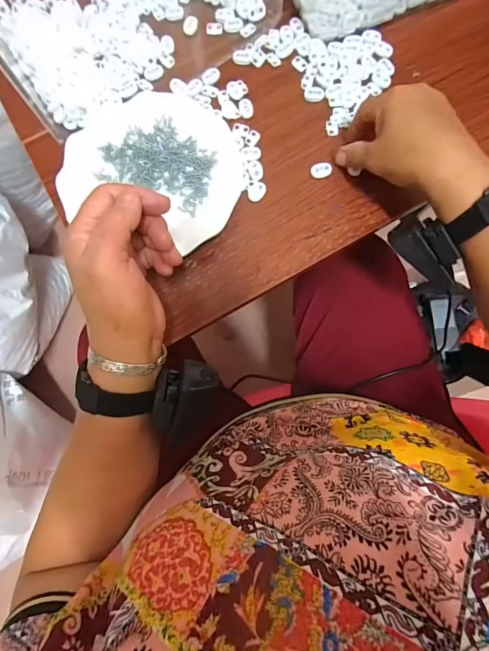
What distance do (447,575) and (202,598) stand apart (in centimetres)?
11.8

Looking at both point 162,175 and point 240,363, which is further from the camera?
point 240,363

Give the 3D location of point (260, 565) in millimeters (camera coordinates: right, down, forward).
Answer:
(8, 127, 187)

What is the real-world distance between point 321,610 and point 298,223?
0.322 meters

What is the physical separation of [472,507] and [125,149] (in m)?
0.427

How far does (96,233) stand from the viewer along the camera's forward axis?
0.217m

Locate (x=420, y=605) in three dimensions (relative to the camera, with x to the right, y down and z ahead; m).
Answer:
(0.076, 0.120, 0.151)

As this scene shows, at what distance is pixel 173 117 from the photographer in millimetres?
382

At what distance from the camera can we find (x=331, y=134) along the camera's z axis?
1.276 ft

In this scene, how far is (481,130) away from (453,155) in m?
0.161

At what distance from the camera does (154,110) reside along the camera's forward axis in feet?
1.266

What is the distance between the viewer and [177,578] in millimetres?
194

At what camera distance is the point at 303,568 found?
0.182 metres

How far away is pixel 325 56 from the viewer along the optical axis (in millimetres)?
399

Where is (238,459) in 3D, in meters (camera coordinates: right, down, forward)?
(-0.005, 0.109, 0.285)

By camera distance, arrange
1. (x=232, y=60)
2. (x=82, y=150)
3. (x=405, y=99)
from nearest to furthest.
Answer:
(x=405, y=99) → (x=82, y=150) → (x=232, y=60)

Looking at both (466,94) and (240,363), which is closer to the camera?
(466,94)

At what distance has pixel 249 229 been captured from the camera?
37.6cm

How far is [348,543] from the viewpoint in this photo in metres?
0.184

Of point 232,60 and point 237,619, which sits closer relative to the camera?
point 237,619

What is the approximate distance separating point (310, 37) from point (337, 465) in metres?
0.456

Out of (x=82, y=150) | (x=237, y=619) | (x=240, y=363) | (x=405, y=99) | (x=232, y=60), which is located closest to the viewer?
(x=237, y=619)

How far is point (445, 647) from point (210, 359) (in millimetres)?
775
